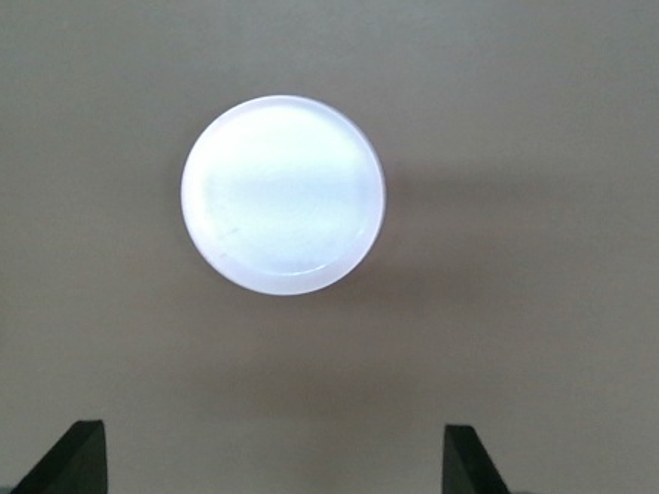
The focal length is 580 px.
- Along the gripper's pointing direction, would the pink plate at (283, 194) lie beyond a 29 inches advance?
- No
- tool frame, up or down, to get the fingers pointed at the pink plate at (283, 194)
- Up
